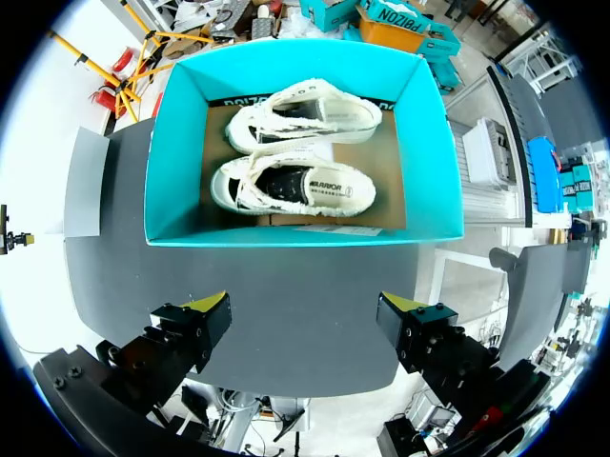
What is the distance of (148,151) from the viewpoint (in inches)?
13.51

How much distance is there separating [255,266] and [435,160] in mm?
343

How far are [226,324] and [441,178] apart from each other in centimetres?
29.6

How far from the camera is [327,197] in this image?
1.026 ft

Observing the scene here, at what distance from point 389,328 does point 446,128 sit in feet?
0.851

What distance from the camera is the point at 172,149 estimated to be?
23.6 centimetres

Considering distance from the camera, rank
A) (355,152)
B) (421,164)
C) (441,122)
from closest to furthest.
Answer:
1. (441,122)
2. (421,164)
3. (355,152)

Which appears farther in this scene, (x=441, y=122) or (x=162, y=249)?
(x=162, y=249)

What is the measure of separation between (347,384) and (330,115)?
1.833 feet

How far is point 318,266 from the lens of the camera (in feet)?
1.150

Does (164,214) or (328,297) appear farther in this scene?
(328,297)

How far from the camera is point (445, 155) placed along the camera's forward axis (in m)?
0.212

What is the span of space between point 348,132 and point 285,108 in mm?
111

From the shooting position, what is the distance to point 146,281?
34.6 centimetres

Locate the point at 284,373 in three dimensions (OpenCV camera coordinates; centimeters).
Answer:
(-4.7, 32.1, 35.2)

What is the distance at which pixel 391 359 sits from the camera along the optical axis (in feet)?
1.167

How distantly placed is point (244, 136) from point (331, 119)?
0.476 feet

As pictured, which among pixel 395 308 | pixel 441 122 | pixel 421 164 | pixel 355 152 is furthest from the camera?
pixel 355 152

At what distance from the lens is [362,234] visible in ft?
0.742

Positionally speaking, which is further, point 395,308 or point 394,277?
point 394,277

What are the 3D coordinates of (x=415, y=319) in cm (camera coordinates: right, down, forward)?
(4.8, 4.1, 7.2)

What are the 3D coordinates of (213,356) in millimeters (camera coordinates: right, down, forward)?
(-210, 294, 349)

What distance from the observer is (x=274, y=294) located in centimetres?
35.0
